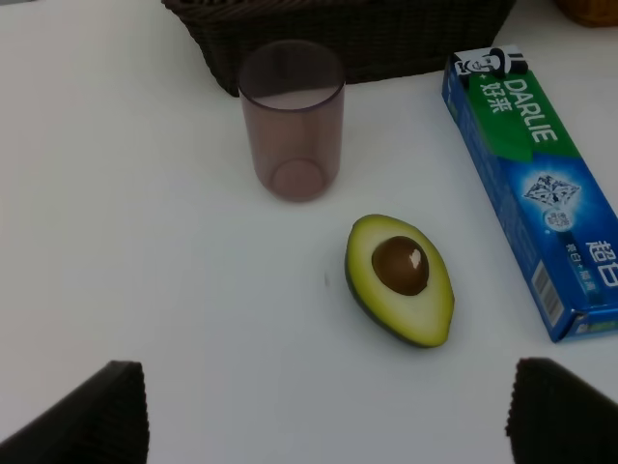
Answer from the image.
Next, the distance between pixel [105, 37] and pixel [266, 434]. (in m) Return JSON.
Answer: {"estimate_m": 0.390}
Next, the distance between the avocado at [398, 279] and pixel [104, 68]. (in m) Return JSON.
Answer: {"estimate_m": 0.330}
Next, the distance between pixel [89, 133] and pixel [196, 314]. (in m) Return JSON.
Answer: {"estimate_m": 0.186}
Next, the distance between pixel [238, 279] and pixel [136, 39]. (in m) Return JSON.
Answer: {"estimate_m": 0.276}
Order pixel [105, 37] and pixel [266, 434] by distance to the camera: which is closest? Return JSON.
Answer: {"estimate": "pixel [266, 434]"}
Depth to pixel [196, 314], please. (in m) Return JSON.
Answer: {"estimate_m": 0.374}
